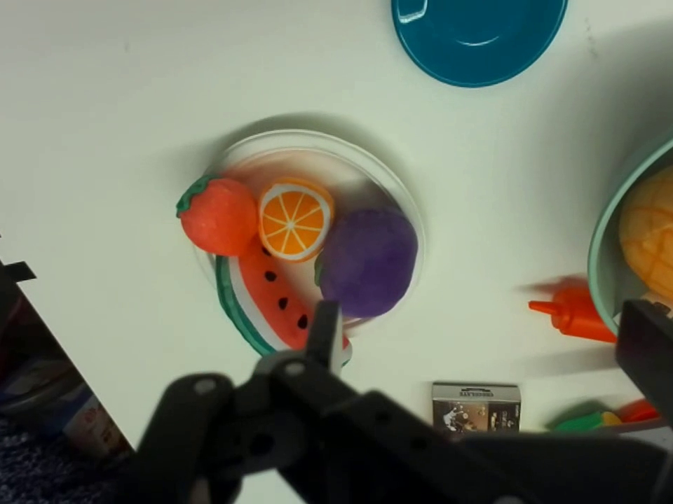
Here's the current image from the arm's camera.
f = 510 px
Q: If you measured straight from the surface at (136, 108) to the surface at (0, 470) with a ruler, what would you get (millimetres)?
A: It's about 655 mm.
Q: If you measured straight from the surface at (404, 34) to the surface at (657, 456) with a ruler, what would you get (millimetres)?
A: It's about 278 mm.
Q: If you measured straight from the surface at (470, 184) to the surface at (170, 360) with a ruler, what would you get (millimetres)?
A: It's about 326 mm.
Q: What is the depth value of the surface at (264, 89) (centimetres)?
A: About 34.9 cm from the camera.
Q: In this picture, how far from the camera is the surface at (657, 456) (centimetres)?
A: 8.5 cm.
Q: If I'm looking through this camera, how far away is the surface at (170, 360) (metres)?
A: Looks like 0.499 m.
